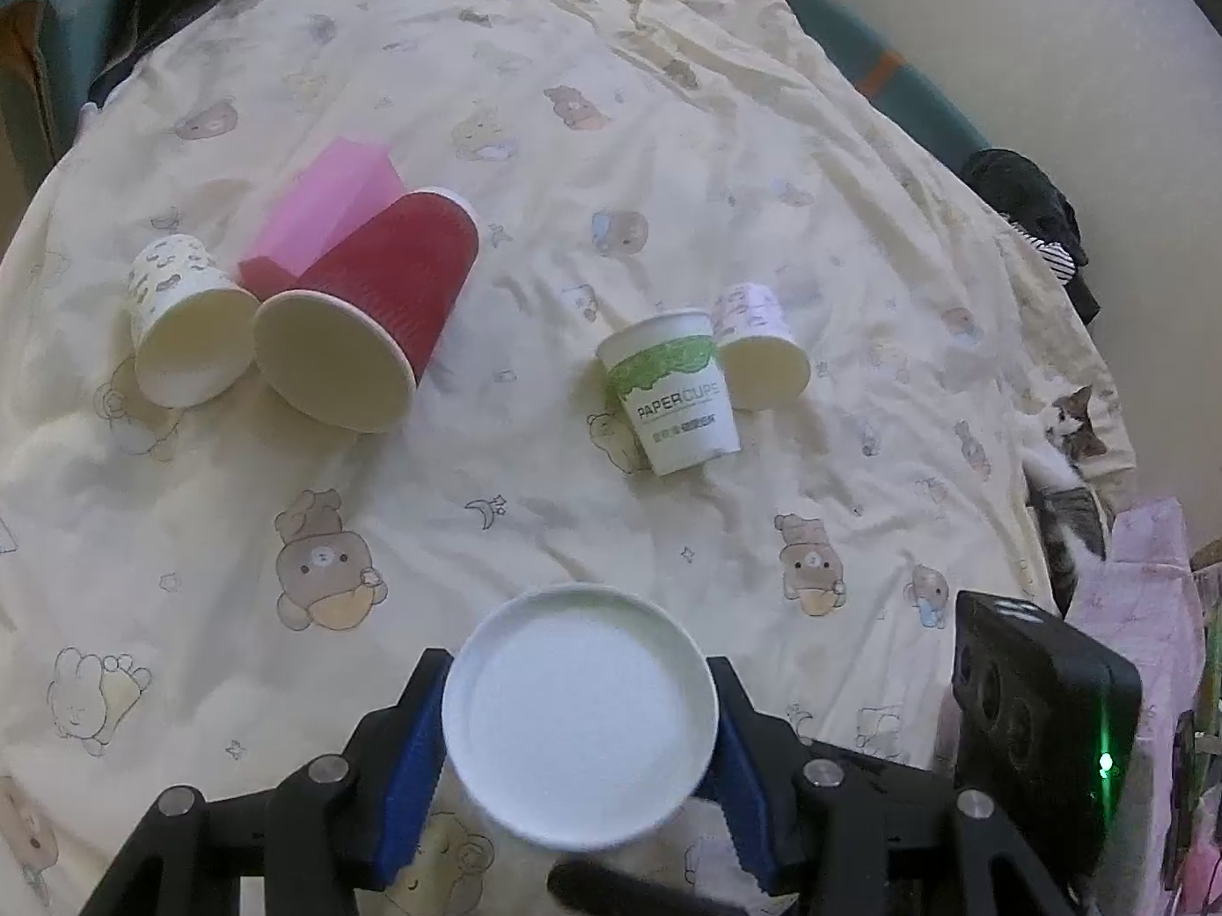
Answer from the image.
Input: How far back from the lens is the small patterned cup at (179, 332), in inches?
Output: Its depth is about 7.1 inches.
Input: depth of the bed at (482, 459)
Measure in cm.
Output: Its depth is about 27.9 centimeters.
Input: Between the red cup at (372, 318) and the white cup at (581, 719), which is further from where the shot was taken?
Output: The red cup, by depth.
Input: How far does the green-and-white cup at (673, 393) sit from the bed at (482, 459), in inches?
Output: Around 4.2 inches, point to point.
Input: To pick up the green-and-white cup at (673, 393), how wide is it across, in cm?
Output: Around 6.2 centimeters across.
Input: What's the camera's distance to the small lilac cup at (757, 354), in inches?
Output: Close to 12.5 inches.
